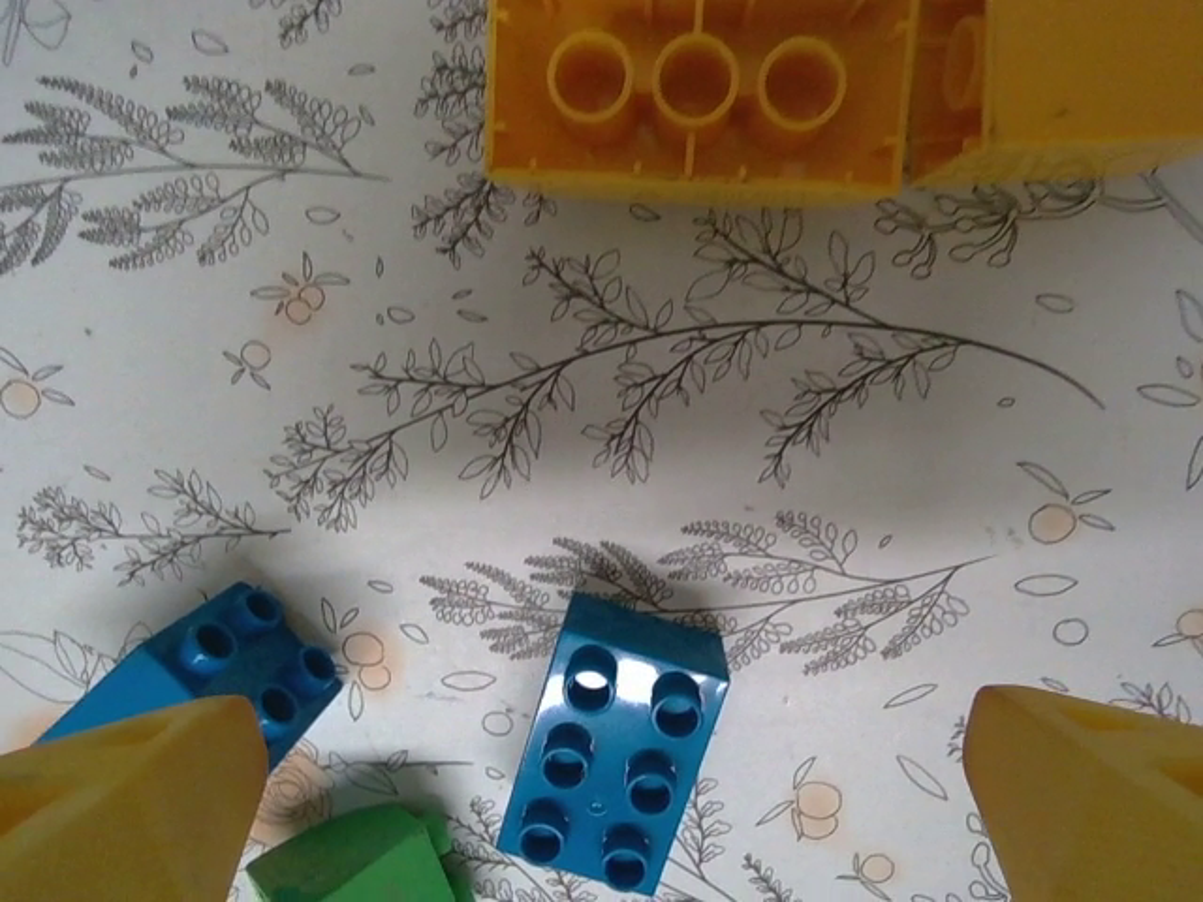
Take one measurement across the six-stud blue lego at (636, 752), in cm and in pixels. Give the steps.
True size ≈ 3.2 cm
Edges: (533, 721), (697, 771)
Apparent size = sqrt((697 - 533)^2 + (771 - 721)^2) = 171 px
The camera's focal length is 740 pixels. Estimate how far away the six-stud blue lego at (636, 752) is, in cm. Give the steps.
Distance = focal length * true size / apparent size = 740 * 3.2 / 171 = 13.8 cm
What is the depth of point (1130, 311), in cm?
13.3
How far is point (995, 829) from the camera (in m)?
0.089
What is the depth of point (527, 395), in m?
0.143
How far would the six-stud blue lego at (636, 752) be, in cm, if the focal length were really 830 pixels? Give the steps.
Distance = focal length * true size / apparent size = 830 * 3.2 / 171 = 15.5 cm
